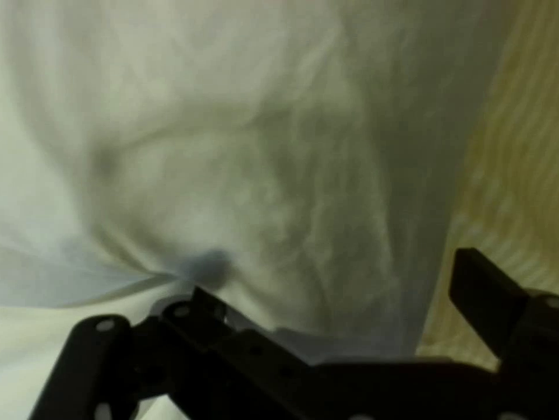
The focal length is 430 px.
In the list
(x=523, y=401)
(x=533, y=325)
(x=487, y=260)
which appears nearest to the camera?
(x=523, y=401)

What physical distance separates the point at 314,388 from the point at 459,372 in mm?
36

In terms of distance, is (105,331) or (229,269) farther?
(229,269)

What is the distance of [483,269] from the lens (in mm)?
143

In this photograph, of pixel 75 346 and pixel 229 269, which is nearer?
pixel 75 346

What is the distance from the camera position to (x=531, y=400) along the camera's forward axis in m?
0.08

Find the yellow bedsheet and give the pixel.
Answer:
[544, 192]

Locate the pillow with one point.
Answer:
[265, 192]

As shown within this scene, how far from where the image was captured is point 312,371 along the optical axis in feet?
0.28

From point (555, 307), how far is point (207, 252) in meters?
0.10

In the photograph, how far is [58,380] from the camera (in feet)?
0.28

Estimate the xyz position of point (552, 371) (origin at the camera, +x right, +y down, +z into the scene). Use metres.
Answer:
(0.053, 0.032, 0.086)

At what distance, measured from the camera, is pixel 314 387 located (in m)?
0.08

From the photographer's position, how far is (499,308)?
0.439 feet

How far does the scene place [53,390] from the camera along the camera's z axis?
0.276 ft

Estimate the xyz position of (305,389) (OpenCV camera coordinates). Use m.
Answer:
(0.005, 0.033, 0.079)

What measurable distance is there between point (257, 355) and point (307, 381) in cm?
1.3

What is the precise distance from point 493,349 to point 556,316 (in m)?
0.03

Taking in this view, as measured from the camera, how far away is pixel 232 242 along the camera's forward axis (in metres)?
0.15
